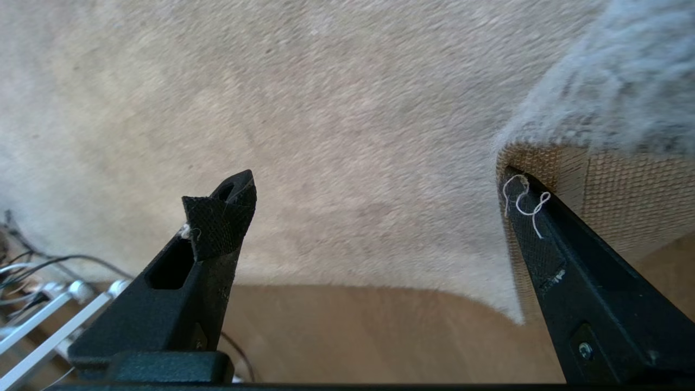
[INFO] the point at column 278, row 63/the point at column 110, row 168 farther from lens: point at column 110, row 168
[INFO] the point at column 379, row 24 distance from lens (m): 0.258
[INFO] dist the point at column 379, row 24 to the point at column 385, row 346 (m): 0.470
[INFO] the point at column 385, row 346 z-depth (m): 0.559
